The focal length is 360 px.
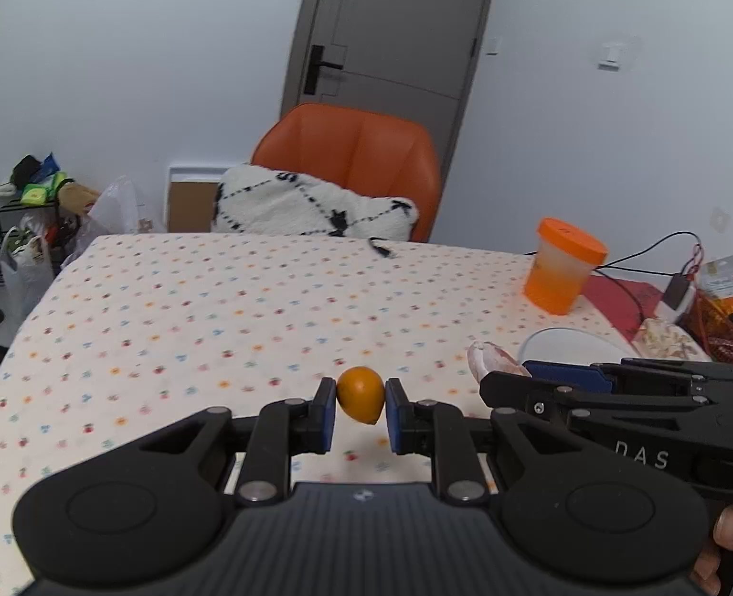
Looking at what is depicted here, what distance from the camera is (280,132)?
0.818m

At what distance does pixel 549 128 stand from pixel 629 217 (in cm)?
48.6

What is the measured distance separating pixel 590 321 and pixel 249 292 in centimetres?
44.4

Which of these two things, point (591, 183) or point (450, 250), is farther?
point (591, 183)

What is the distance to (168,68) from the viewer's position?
3.673 feet

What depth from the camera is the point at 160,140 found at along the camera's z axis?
1.290m

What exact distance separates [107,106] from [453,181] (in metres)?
1.748

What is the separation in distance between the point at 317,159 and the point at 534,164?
853 mm

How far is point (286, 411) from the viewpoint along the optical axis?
100mm

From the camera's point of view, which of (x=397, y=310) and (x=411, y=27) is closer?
(x=397, y=310)

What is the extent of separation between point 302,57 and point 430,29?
62.5cm

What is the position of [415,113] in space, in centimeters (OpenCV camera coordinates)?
(23.9, -89.8, 156.1)

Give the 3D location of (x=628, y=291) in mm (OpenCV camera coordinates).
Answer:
(543, -15, 591)

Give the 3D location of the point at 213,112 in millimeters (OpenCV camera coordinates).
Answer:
(-671, -820, 1305)

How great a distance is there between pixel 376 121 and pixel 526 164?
708 mm

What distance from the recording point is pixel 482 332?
359mm

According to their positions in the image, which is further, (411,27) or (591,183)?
(411,27)

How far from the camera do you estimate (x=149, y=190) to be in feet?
4.560

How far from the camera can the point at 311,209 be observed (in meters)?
0.777

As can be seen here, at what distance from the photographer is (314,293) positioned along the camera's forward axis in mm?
358

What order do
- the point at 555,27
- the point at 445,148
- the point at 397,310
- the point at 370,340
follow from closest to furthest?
the point at 370,340 < the point at 397,310 < the point at 555,27 < the point at 445,148

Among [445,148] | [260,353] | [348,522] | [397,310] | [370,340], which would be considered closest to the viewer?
[348,522]

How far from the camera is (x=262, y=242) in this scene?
43.1 cm
